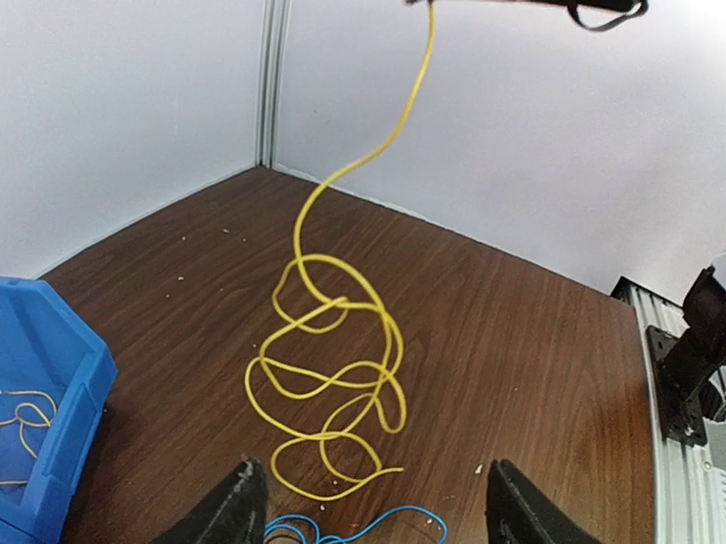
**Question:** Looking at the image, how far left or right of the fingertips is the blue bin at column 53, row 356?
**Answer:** 254 millimetres to the left.

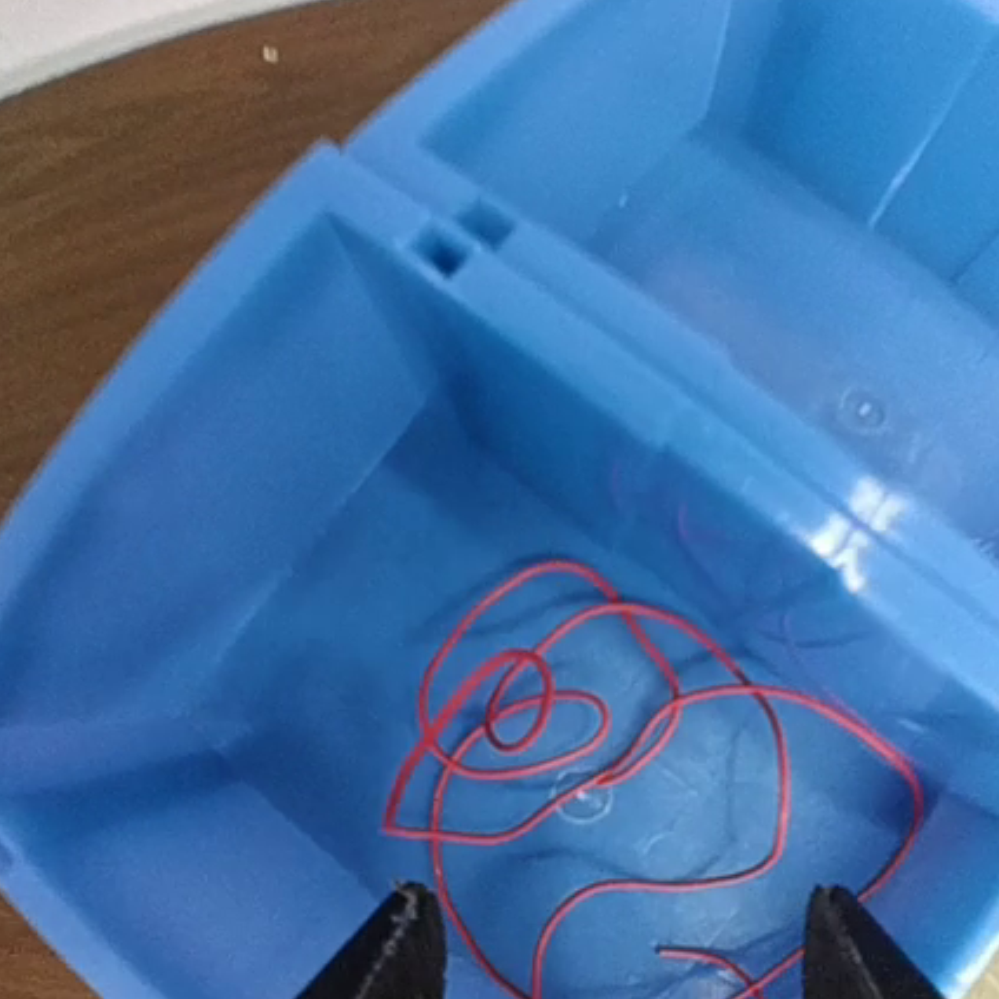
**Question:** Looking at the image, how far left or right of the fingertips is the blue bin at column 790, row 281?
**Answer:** 58 millimetres to the right.

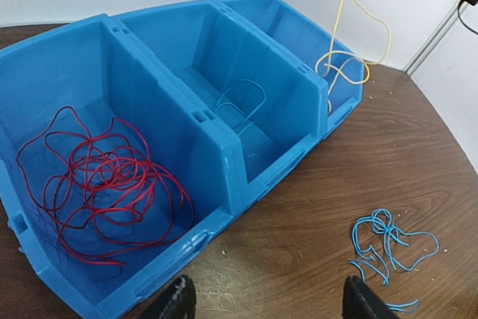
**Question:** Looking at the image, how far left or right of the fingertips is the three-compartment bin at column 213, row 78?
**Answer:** 82 millimetres to the left.

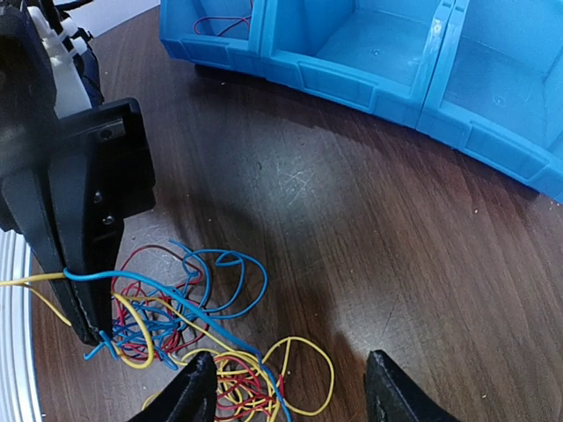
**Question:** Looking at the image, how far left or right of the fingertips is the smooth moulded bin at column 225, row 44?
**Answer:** 63 millimetres to the left.

